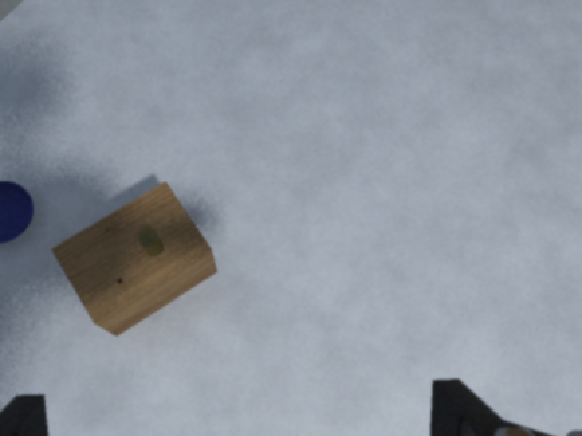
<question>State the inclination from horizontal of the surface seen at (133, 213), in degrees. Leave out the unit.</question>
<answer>0</answer>
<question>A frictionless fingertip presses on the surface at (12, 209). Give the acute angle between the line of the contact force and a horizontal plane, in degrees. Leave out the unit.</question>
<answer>90</answer>
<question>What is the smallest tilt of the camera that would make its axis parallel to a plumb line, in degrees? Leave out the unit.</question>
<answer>21</answer>
